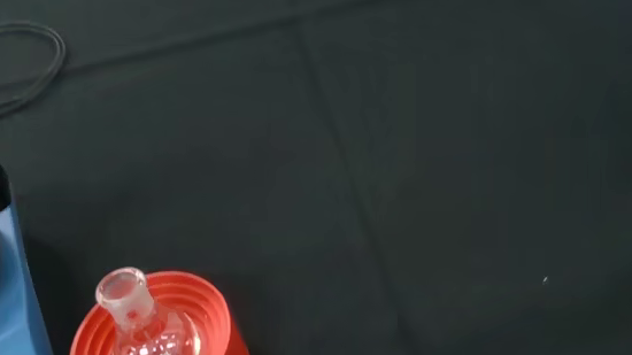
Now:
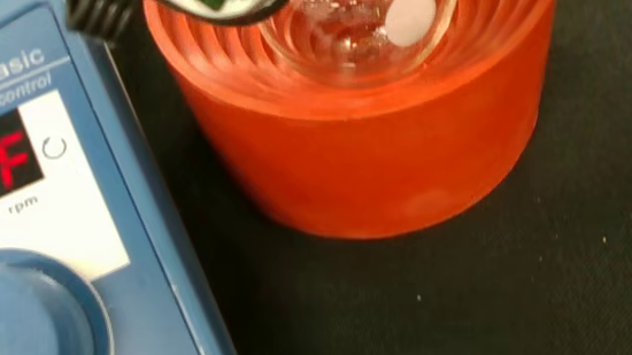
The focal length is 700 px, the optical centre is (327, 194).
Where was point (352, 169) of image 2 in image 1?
out of view
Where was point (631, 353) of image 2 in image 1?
out of view
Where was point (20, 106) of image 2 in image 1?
out of view
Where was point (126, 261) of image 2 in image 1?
out of view
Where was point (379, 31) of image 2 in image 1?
out of view
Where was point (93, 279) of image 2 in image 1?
out of view
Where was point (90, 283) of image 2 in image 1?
out of view
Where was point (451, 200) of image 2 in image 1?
out of view
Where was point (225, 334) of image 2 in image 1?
out of view
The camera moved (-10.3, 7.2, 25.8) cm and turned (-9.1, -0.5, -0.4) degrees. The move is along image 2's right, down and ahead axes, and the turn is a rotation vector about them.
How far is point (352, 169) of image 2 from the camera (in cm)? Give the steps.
Same point in image 1: out of view, so can't triangulate
Depth by eye ≈ 14.8 cm
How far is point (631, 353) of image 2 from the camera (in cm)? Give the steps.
Same point in image 1: out of view, so can't triangulate
Depth by eye ≈ 15.1 cm
